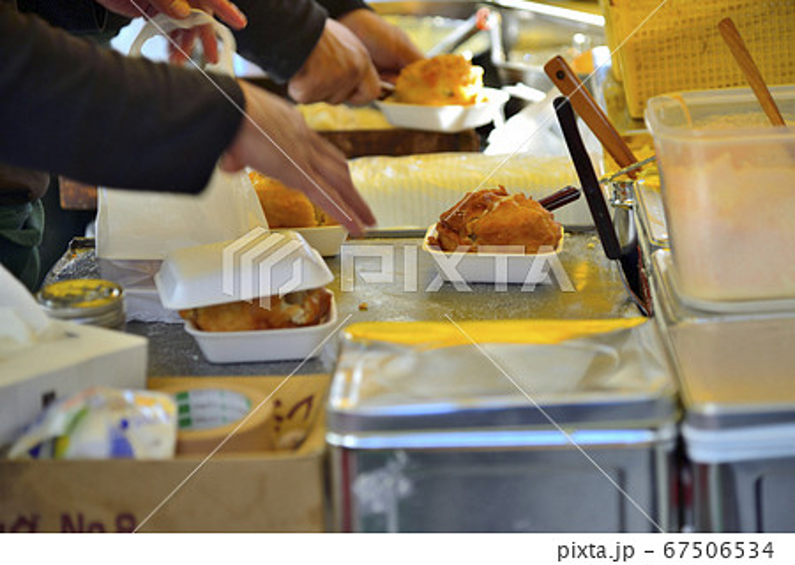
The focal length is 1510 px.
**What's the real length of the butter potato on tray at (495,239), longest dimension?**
about 12.5 cm

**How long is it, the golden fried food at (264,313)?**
about 11.4 cm

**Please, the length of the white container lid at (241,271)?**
about 13.1 cm

